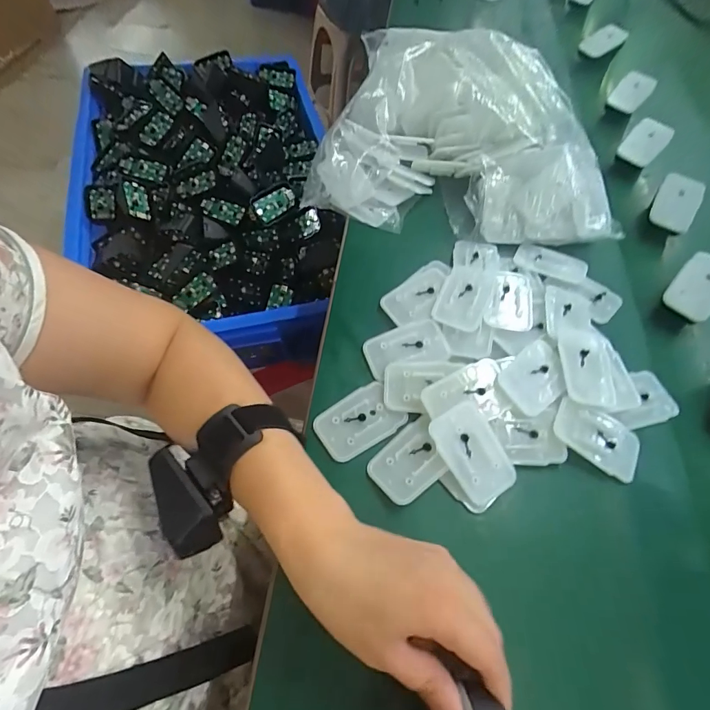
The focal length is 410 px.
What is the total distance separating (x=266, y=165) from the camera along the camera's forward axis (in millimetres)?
645

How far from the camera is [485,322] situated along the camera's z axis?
36.3 centimetres

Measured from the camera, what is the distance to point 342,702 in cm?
26.0

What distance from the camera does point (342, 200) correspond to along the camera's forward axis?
452 mm

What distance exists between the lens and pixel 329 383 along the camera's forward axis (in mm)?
345

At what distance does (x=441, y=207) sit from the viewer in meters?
0.447

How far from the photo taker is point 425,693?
20.3 cm

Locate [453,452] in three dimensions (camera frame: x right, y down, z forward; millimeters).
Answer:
(72, 71, 301)

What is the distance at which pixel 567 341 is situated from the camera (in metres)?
0.349

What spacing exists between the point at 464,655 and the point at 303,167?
63.9 centimetres

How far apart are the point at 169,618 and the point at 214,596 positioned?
52 mm

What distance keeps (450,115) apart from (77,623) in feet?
1.826

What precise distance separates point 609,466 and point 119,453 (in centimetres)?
40.0

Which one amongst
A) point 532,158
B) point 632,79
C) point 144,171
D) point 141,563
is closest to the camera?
point 141,563

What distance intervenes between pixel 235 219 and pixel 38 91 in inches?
61.61

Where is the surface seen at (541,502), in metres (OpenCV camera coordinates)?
(0.135, 0.107, 0.301)

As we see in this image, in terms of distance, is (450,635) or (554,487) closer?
(450,635)

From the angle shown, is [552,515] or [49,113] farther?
[49,113]

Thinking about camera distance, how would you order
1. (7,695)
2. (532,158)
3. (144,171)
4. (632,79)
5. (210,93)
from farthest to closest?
(210,93), (144,171), (632,79), (532,158), (7,695)

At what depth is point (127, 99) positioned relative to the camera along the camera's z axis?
67.2 cm

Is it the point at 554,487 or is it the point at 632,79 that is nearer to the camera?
the point at 554,487

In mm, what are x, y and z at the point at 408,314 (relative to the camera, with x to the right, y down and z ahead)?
(48, -37, 375)

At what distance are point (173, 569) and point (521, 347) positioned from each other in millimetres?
322
